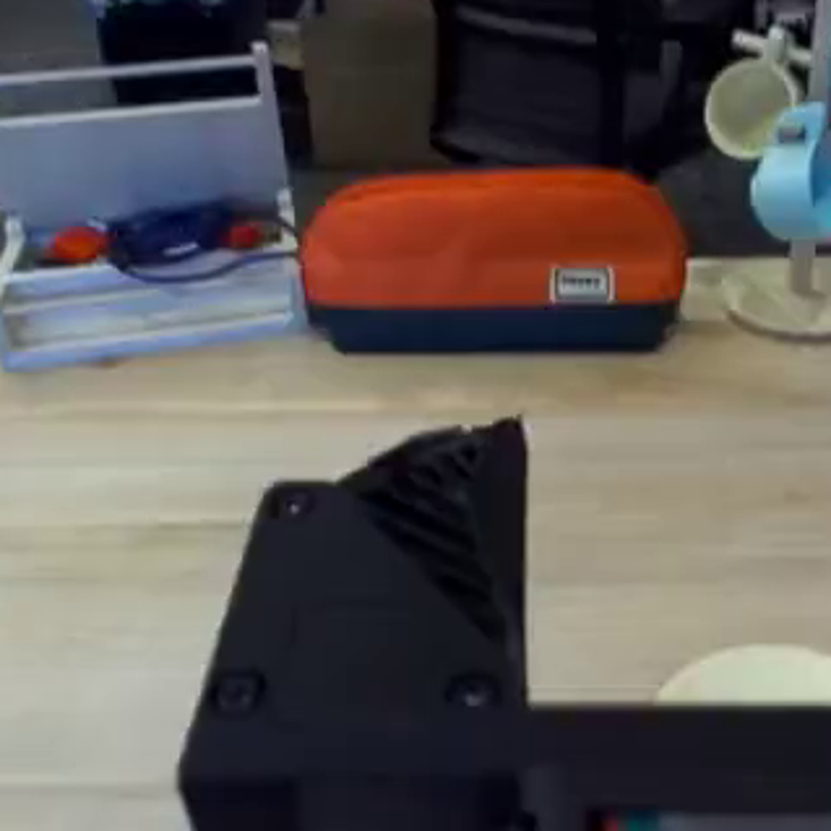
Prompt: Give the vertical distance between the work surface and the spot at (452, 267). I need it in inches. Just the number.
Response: 2.1

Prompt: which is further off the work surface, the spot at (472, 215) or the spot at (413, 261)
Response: spot at (472, 215)

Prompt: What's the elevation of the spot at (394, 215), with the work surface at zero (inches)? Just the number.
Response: 3.2

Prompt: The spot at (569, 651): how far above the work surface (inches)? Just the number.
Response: 0.0

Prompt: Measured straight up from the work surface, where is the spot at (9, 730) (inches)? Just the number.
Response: 0.0

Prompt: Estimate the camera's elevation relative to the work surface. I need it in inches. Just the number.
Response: 12.2

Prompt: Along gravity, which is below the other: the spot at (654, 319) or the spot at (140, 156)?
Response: spot at (654, 319)

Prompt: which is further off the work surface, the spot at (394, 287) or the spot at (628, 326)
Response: spot at (394, 287)

